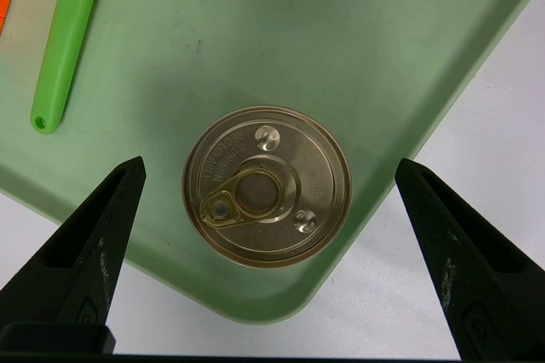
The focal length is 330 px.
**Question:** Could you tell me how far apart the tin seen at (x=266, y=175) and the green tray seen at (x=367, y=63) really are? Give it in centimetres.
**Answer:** 7.7 centimetres

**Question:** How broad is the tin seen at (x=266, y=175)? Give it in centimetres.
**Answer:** 6.8 centimetres

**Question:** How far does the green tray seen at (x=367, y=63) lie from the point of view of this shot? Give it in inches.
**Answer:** 6.1 inches

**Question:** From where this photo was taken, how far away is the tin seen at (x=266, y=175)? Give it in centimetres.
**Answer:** 12.8 centimetres

